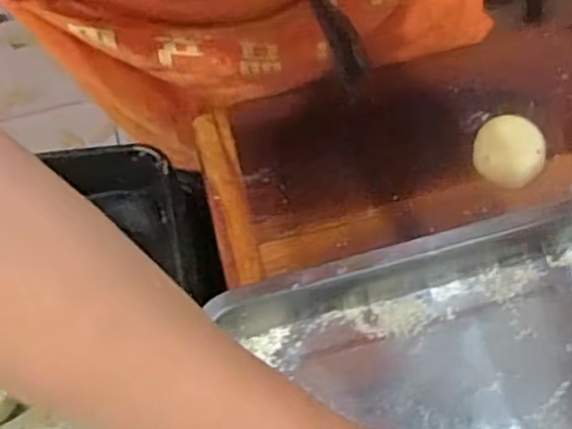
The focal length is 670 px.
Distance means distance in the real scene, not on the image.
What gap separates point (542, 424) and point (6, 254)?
12.88 inches

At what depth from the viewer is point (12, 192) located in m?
0.292

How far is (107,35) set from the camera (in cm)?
49.3

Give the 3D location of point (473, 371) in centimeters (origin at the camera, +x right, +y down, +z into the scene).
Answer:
(12.7, 10.7, 43.4)

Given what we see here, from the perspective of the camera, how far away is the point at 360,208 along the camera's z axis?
0.536 metres

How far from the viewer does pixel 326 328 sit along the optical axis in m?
0.467

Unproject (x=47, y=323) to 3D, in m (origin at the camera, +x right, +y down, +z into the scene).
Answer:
(-0.090, 0.045, 0.283)

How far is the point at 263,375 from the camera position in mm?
314

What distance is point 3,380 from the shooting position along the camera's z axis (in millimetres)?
287

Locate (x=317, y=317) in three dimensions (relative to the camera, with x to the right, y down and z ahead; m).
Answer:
(0.023, 0.073, 0.470)

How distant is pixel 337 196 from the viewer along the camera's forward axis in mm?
548

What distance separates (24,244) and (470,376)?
283mm

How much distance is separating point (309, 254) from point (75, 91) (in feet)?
1.147

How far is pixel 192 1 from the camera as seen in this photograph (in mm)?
409

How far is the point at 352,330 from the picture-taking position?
46.2 cm
